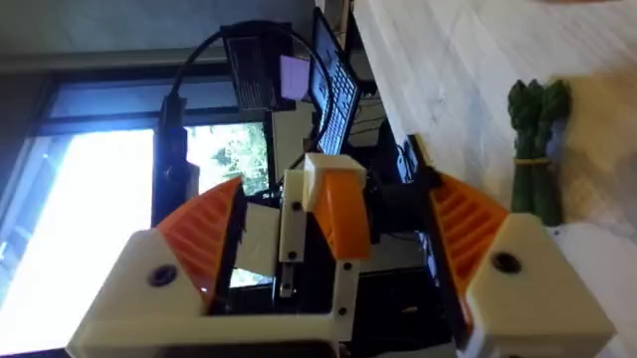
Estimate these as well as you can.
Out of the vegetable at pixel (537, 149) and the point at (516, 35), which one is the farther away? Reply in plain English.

Of the vegetable at pixel (537, 149) and the point at (516, 35), the camera is farther from the point at (516, 35).

